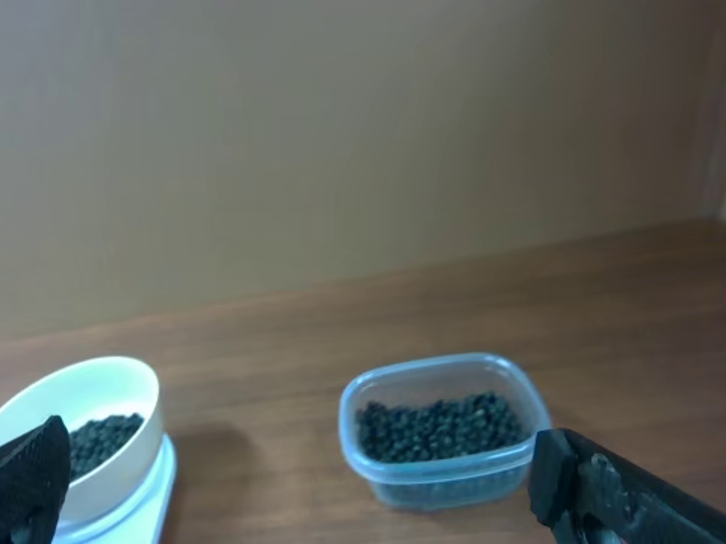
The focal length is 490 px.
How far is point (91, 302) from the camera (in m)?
0.759
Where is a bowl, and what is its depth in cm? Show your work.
Pixel: (472, 478)
Endpoints: (342, 446), (547, 417)
Apparent span = sqrt((547 - 342)^2 + (446 - 417)^2) = 207 px
Physical span ≈ 15.8 cm
Depth = focal length * physical span / apparent span = 490 * 15.8 / 207 = 37.4 cm
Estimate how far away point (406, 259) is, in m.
0.727
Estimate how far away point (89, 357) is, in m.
0.697
